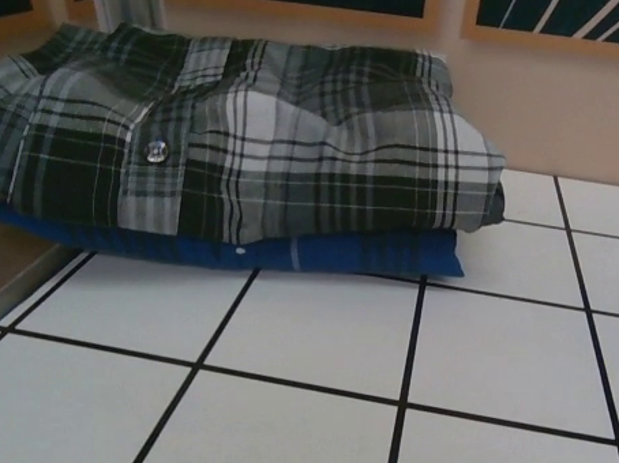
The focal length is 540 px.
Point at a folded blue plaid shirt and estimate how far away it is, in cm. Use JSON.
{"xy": [282, 252], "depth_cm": 30.8}
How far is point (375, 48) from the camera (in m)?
0.372
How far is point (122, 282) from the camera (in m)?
0.304
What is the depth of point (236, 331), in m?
0.279
